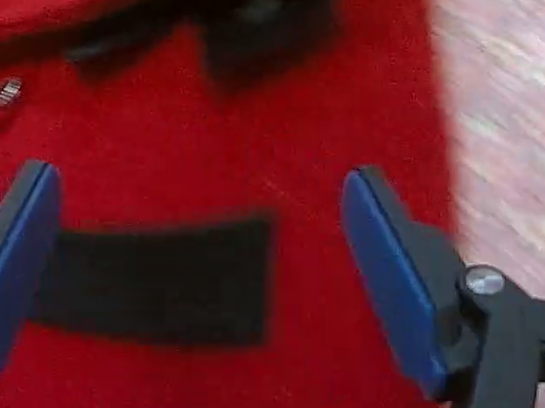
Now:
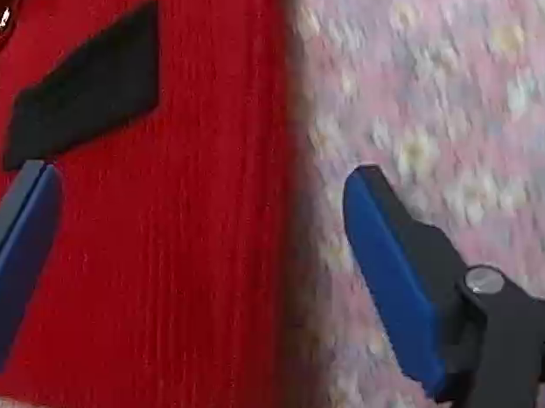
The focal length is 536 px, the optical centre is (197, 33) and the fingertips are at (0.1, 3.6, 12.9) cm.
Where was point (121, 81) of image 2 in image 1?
[208, 297]
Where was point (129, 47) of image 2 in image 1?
[227, 261]
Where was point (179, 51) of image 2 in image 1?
[302, 298]
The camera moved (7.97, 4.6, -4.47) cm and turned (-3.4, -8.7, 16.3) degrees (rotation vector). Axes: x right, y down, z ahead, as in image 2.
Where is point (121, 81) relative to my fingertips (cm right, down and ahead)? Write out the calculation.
In image 1: (208, 297)
Lens distortion: significant, but it mostly cancels in the depth
With the camera's turn undone = (208, 297) rotated by (3.4, 8.7, -16.3) degrees = (358, 240)
Disparity in x = 358 - 121 = 237 px
Pixels from centre = 358 - 197 = 161 px
Depth = (focal length * move right - pixels from centre * move ahead) / disparity = (536 * 7.97 - 161 * (-4.47)) / 237 = (4271.92 - (-719.67)) / 237 = 4991.59 / 237 = 21.1 cm
Right of the camera = (x - centre x) * depth / focal length = (121 - 197) * 21.1 / 536 = -3.0 cm
Down from the camera = (y - centre y) * depth / focal length = (81 - 33) * 21.1 / 536 = 1.9 cm
From the fingertips = (right, down, depth) - fingertips = (-3.0, 1.9, 21.1) - (0.1, 3.6, 12.9) = (-3.1, -1.7, 8.2) cm
Between the fingers? no
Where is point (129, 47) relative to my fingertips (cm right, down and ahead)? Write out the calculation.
In image 1: (227, 261)
Lens distortion: significant, but it mostly cancels in the depth
With the camera's turn undone = (227, 261) rotated by (3.4, 8.7, -16.3) degrees = (367, 202)
Disparity in x = 367 - 129 = 238 px
Pixels from centre = 367 - 197 = 170 px
Depth = (focal length * move right - pixels from centre * move ahead) / disparity = (536 * 7.97 - 170 * (-4.47)) / 238 = (4271.92 - (-759.9)) / 238 = 5031.82 / 238 = 21.1 cm
Right of the camera = (x - centre x) * depth / focal length = (129 - 197) * 21.1 / 536 = -2.7 cm
Down from the camera = (y - centre y) * depth / focal length = (47 - 33) * 21.1 / 536 = 0.6 cm
From the fingertips = (right, down, depth) - fingertips = (-2.7, 0.6, 21.1) - (0.1, 3.6, 12.9) = (-2.8, -3.0, 8.2) cm
Between the fingers? no
